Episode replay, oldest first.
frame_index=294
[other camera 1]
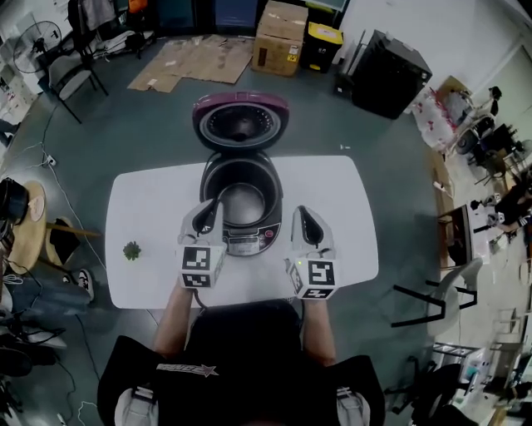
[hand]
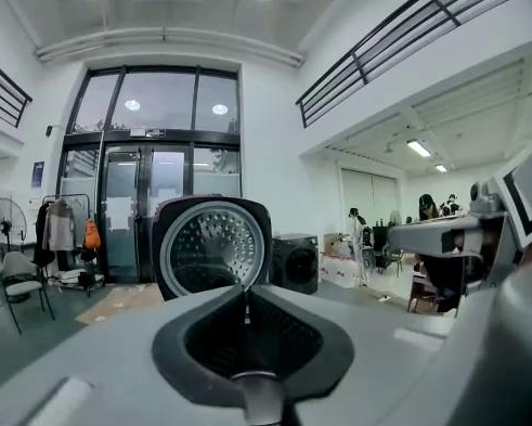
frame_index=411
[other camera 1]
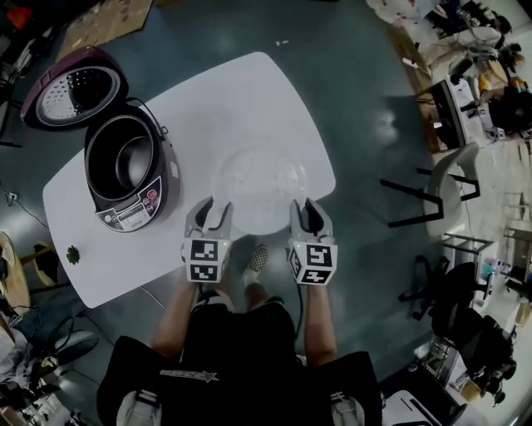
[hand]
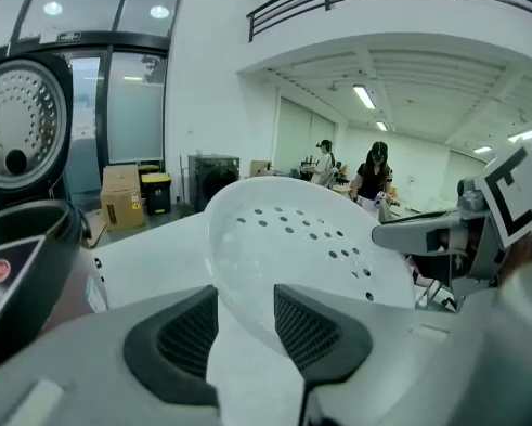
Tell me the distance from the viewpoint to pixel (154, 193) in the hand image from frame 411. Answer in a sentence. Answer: The picture puts pixel (154, 193) in the hand image from frame 411 at a depth of 187 cm.
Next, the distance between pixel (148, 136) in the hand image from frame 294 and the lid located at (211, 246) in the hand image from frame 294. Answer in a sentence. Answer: The estimated distance from the lid located at (211, 246) in the hand image from frame 294 to pixel (148, 136) in the hand image from frame 294 is 298 cm.
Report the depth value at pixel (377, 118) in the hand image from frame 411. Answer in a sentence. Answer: From the lens, pixel (377, 118) in the hand image from frame 411 is about 423 cm away.
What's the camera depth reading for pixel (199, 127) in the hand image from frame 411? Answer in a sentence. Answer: The depth of pixel (199, 127) in the hand image from frame 411 is 227 cm.
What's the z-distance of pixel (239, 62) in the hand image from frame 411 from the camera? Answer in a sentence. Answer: Along the camera's viewing axis, pixel (239, 62) in the hand image from frame 411 is 215 cm out.
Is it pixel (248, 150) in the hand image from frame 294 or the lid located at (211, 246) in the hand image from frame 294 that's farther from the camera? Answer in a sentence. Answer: Out of pixel (248, 150) in the hand image from frame 294 and the lid located at (211, 246) in the hand image from frame 294, the one further from the camera is pixel (248, 150) in the hand image from frame 294.
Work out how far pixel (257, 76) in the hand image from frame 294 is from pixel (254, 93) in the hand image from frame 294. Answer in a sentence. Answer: The direct distance between pixel (257, 76) in the hand image from frame 294 and pixel (254, 93) in the hand image from frame 294 works out to 53 cm.
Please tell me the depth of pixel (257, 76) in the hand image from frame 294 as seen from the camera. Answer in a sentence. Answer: Pixel (257, 76) in the hand image from frame 294 sits 287 cm from the camera.
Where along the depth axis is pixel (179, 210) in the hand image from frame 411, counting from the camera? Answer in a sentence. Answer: The distance between the lens and pixel (179, 210) in the hand image from frame 411 is 222 cm.
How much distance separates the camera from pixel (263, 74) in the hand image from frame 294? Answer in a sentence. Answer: The depth of pixel (263, 74) in the hand image from frame 294 is 293 cm.
